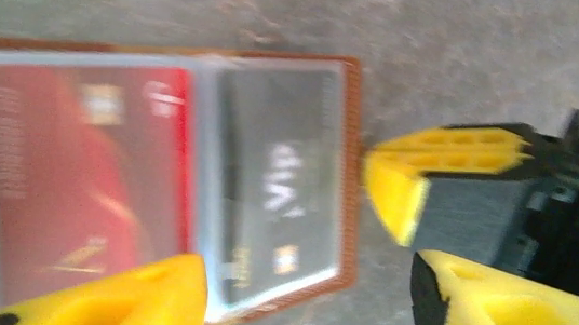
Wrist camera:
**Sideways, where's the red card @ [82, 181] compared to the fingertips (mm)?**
left by 61mm

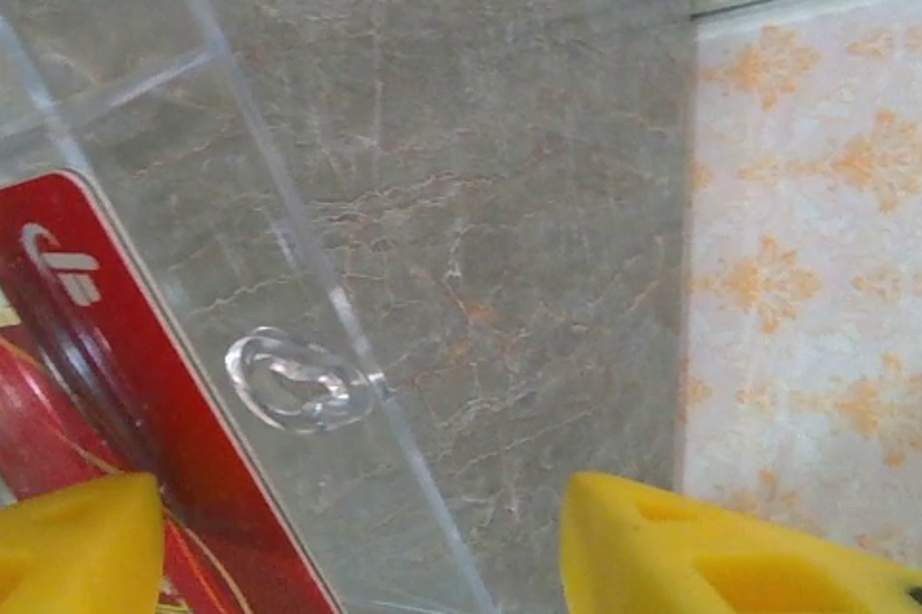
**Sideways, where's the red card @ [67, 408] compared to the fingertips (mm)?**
left by 38mm

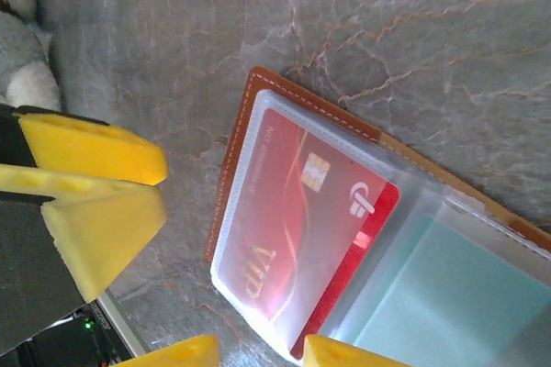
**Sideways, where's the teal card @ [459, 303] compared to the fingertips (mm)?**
right by 52mm

